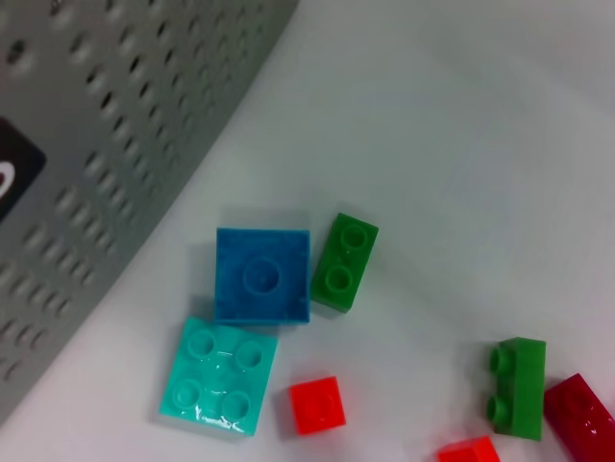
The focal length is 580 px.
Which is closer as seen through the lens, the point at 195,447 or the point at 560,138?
the point at 195,447

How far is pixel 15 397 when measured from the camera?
0.565 feet

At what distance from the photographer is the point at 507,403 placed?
190mm

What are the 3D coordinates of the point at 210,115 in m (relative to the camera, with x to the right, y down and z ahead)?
(-0.028, -0.038, 0.185)

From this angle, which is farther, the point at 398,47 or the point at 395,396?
the point at 398,47

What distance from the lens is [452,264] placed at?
21.0 cm

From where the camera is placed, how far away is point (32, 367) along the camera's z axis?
167 millimetres

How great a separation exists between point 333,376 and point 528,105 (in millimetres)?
128

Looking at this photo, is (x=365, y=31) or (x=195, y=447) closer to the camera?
(x=195, y=447)

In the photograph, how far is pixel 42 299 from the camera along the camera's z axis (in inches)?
5.77

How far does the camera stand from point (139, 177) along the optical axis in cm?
15.8

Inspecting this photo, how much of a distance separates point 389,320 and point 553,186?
81 mm

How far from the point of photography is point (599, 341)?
0.207 metres

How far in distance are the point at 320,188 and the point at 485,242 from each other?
0.063 metres

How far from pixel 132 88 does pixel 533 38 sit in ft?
0.573

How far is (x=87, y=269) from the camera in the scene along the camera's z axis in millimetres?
161

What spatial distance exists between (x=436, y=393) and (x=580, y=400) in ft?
0.149

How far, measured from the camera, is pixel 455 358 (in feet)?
0.664

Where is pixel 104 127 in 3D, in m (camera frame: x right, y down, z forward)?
(-0.042, -0.023, 0.125)

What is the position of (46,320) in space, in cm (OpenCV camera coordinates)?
(-6.7, 2.2, 15.6)

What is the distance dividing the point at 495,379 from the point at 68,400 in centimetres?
14.1
